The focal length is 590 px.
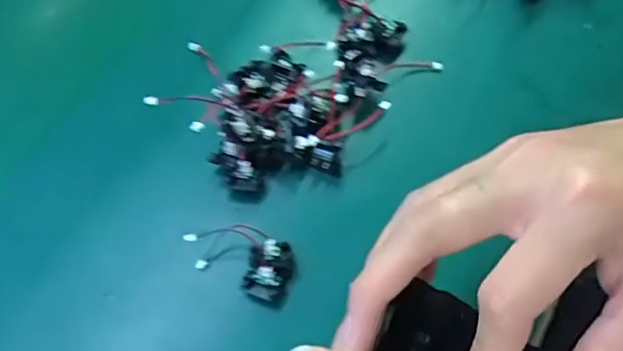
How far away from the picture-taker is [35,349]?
31.0 centimetres

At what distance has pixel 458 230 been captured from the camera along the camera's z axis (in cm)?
20.4

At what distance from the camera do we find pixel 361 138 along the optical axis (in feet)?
1.16

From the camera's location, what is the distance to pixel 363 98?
35.8cm

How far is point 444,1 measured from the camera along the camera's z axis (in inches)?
16.07

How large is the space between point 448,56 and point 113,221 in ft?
0.76

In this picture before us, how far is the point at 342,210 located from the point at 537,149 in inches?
6.17

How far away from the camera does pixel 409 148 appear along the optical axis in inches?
13.92

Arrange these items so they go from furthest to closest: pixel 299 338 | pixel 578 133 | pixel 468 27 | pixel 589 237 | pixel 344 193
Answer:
1. pixel 468 27
2. pixel 344 193
3. pixel 299 338
4. pixel 578 133
5. pixel 589 237

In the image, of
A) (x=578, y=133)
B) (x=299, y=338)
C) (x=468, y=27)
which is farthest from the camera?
(x=468, y=27)

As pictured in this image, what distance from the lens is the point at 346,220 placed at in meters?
0.34

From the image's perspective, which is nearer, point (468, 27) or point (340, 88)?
point (340, 88)

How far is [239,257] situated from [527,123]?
190mm

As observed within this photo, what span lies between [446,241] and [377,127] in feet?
0.52

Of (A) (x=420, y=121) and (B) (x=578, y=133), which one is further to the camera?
(A) (x=420, y=121)

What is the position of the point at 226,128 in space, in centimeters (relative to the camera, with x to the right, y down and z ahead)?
(-4.8, -2.6, 33.4)

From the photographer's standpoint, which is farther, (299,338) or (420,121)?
(420,121)

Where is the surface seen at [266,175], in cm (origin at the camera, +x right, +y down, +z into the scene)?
(-2.6, 0.0, 34.3)

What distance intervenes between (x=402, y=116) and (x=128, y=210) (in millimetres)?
170

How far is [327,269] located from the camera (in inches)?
13.08

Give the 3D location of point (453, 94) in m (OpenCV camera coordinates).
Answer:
(0.087, -0.050, 0.364)

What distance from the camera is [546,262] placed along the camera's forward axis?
0.610ft

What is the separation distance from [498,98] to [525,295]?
0.651 feet
